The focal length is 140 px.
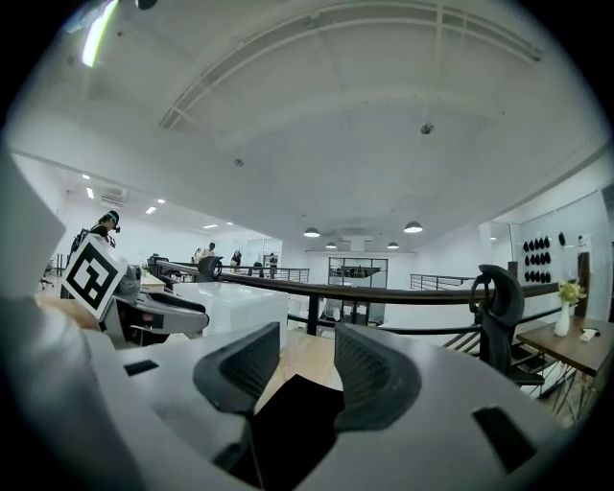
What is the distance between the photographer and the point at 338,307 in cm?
606.6

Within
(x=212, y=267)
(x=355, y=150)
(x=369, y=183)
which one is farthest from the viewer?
(x=369, y=183)

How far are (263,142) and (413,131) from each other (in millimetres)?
2805

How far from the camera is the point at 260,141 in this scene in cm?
233.9

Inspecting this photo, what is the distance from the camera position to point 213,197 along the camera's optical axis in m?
2.796

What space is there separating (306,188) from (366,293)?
3.666 metres

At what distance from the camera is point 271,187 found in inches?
146.73

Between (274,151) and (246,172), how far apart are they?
84.7 cm

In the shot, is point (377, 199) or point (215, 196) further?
point (377, 199)

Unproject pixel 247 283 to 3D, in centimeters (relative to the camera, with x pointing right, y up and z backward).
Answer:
(-44.1, -23.9, -101.8)

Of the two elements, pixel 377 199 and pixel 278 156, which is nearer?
pixel 278 156

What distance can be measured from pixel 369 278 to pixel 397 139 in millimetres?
6026

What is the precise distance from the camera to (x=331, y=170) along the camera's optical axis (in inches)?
122.24

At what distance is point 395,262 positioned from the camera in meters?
6.304

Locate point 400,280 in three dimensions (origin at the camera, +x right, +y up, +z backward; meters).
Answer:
(4.465, -1.394, -6.128)

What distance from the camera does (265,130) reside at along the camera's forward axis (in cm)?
212.9

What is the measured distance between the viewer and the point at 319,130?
2154mm
